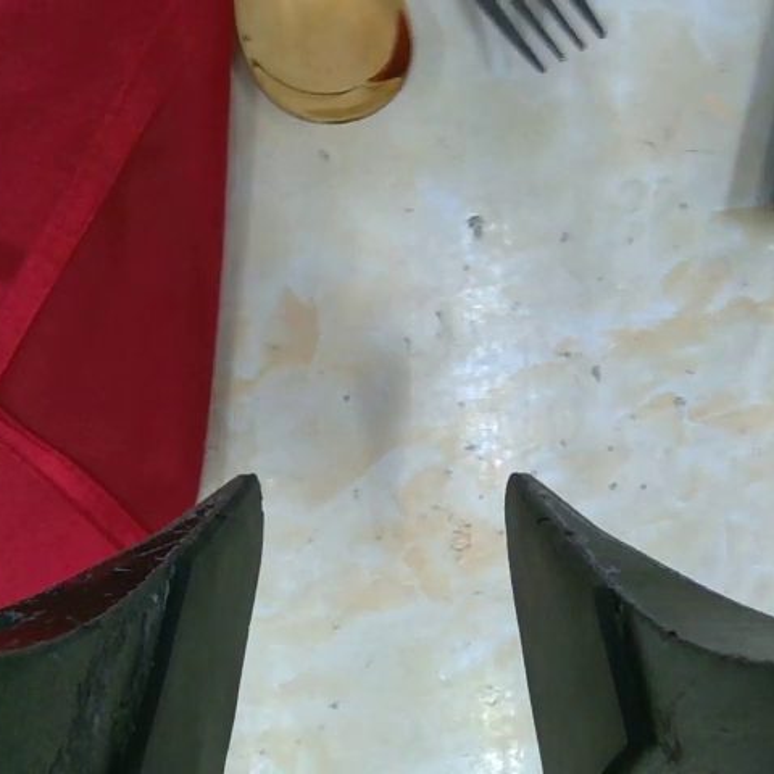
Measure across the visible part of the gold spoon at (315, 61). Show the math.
Physical size ≈ 3.7 cm
Opposite edges: (247, 61), (410, 61)
Apparent size = 410 - 247 = 163 px
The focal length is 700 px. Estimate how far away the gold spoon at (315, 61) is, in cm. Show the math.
Distance from the camera = focal length · physical size / apparent size = 700 · 3.7 / 163 = 15.9 cm
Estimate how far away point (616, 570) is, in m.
0.092
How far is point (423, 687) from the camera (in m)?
0.223
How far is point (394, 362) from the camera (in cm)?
19.6
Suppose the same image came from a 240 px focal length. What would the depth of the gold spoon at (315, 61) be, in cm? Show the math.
Distance from the camera = focal length · physical size / apparent size = 240 · 3.7 / 163 = 5.4 cm
